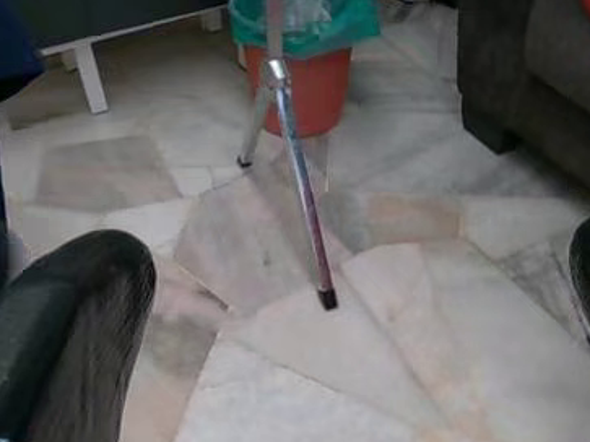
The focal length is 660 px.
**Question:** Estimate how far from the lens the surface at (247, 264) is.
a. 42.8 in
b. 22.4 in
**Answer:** a

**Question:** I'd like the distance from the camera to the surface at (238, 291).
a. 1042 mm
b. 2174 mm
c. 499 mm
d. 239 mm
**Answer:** a

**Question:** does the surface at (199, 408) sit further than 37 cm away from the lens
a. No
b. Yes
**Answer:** b

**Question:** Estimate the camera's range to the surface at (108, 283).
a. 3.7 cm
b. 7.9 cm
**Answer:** b

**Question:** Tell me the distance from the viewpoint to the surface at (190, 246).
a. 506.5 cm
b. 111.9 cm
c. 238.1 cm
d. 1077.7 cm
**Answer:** b

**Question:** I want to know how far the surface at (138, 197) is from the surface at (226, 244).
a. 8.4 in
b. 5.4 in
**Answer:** a

